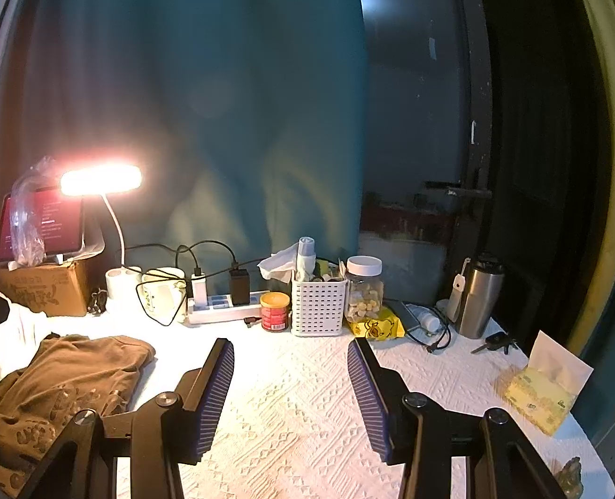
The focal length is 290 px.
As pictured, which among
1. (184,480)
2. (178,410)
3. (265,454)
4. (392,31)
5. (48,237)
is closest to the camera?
(178,410)

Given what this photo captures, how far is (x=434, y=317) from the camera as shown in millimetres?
532

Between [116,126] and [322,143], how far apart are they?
421 mm

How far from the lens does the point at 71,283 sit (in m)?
0.451

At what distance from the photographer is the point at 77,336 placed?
0.374 meters

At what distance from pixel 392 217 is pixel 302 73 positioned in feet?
1.283

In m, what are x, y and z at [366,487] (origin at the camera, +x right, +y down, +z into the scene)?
(0.071, 0.262, 0.237)

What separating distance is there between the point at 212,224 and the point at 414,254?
48.5 centimetres

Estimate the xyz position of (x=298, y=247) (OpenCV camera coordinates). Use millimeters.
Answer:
(-16, -3, 535)

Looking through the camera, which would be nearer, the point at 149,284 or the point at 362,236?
the point at 149,284

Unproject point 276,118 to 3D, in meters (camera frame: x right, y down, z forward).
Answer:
(-0.051, -0.224, 0.457)

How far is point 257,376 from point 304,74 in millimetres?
494

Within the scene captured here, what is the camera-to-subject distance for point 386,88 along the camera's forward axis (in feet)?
1.828

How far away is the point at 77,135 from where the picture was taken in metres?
0.465

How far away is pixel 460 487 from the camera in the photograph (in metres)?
0.214

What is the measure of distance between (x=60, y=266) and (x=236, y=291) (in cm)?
38.5

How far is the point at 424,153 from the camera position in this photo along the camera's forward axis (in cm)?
60.5

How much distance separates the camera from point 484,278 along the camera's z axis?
0.471m

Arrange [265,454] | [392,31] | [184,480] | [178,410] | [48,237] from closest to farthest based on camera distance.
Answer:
[178,410]
[184,480]
[265,454]
[48,237]
[392,31]

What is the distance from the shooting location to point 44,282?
0.419 metres

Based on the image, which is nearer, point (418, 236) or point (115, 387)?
point (115, 387)

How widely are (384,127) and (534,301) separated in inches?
21.27
